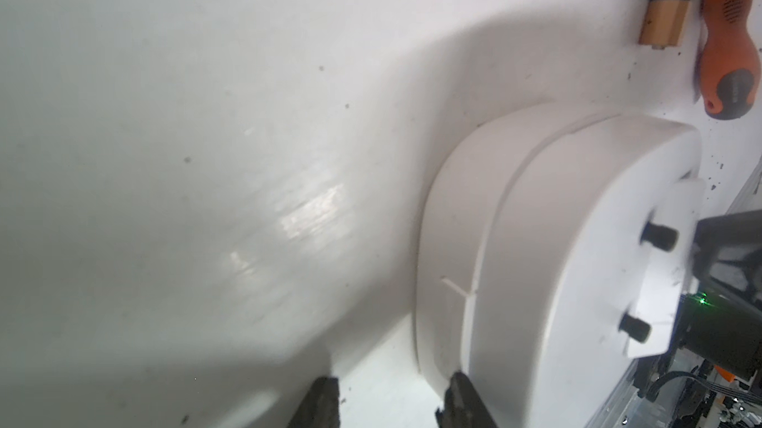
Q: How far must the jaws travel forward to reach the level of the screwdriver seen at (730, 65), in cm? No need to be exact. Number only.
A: 14
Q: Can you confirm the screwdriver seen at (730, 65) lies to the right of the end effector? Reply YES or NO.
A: YES
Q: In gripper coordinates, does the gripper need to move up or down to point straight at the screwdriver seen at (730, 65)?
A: up
